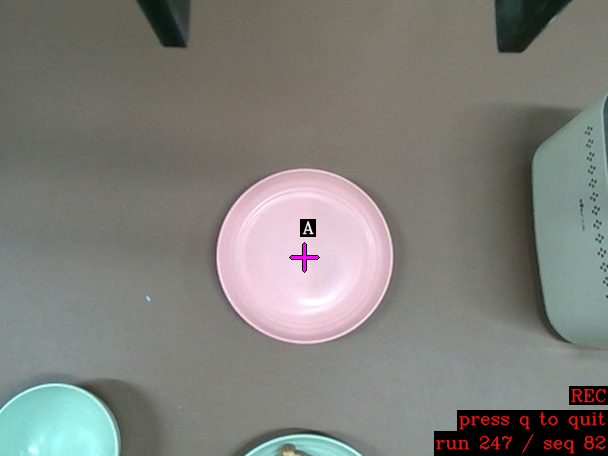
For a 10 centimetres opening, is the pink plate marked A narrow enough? no
